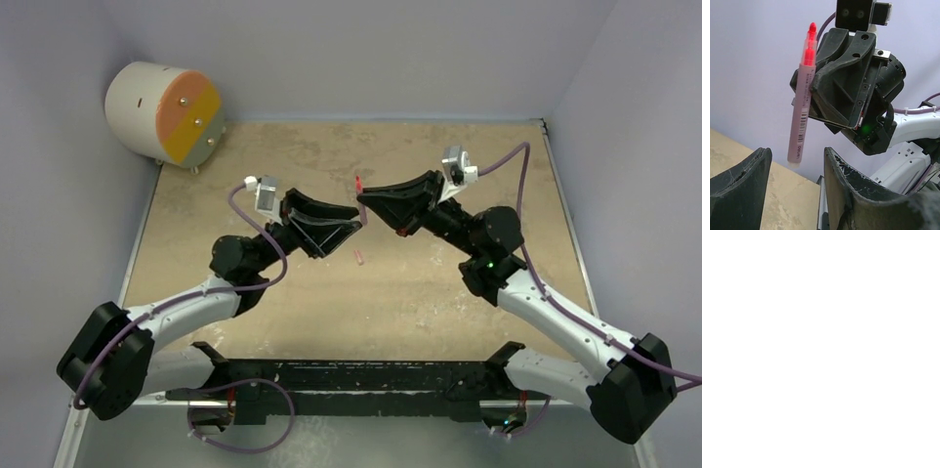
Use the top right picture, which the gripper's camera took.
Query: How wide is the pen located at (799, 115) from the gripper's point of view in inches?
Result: 0.4 inches.
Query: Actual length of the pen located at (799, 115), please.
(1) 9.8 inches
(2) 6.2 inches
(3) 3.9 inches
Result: 3
